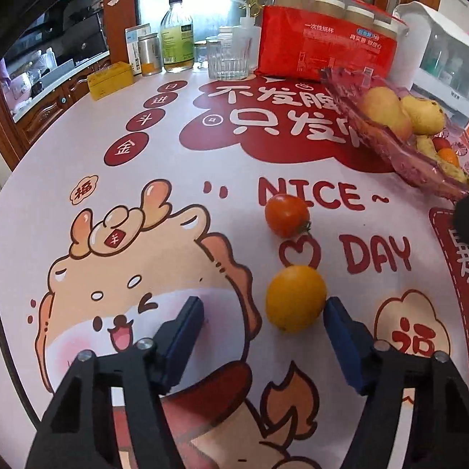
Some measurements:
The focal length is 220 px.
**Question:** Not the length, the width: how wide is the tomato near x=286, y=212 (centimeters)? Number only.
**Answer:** 2.8

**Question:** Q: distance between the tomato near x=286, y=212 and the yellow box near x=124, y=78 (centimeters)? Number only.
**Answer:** 48.4

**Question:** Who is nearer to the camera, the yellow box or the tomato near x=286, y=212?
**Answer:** tomato

